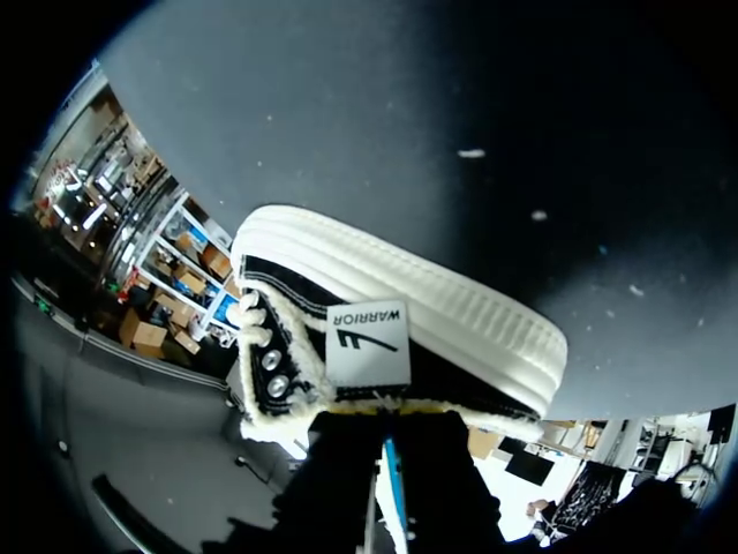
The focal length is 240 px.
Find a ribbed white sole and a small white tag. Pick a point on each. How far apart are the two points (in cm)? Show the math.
Ribbed white sole: at (465, 322), depth ~ 9.4 cm
Small white tag: at (367, 343), depth ~ 10.0 cm
Difference across the image ~ 4.1 cm
Depth difference = 10.0 - 9.4 = 0.6 cm
Distance = sqrt(difference across the image**2 + depth difference**2) = sqrt(4.1**2 + 0.6**2) = 4.1 cm
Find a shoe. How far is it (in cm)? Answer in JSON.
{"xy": [488, 358], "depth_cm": 8.8}
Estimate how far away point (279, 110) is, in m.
0.06
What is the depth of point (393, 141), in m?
0.06
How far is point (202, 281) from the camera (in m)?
2.25
